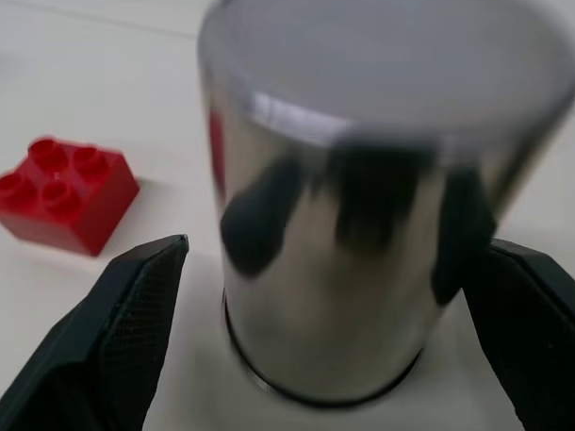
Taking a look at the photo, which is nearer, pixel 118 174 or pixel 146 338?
pixel 146 338

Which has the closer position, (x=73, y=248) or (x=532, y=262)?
(x=532, y=262)

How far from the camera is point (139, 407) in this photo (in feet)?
0.22

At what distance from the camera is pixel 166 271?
0.264 ft

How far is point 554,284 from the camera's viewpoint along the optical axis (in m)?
0.07

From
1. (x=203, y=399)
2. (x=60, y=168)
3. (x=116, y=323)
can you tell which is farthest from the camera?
(x=60, y=168)

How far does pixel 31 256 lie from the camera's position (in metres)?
0.13

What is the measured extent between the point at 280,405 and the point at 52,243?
0.09 m

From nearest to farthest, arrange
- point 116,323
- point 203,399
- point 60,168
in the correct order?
point 116,323, point 203,399, point 60,168

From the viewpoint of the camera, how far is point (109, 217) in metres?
0.13

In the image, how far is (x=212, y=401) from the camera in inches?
3.48

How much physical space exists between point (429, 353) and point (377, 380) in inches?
0.71

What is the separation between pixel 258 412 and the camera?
89mm

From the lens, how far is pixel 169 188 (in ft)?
0.46

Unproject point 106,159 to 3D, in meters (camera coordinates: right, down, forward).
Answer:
(-0.061, -0.019, 0.124)

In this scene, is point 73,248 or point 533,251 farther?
point 73,248

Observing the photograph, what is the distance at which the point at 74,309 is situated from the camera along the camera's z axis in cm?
6.3

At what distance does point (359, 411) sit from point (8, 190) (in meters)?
0.12

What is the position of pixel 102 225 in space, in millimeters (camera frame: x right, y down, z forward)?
(-63, 4, 124)

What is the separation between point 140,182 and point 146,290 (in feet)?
0.27

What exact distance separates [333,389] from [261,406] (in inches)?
0.71

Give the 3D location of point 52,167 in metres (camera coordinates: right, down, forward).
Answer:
(-0.078, -0.016, 0.121)
